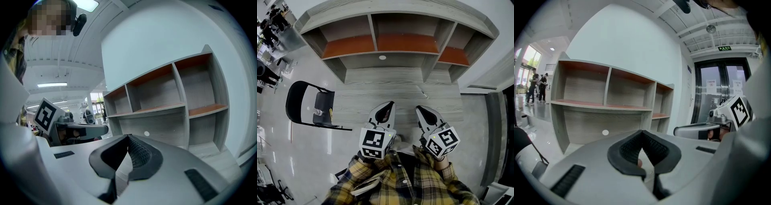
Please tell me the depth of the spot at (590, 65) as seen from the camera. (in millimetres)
~228mm
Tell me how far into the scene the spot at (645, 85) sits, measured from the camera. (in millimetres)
~530mm
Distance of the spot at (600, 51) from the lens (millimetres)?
~306mm
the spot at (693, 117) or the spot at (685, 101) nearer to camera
The spot at (685, 101)
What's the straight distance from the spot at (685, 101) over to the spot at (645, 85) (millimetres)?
~1113mm
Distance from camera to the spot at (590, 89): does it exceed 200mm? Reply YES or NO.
YES
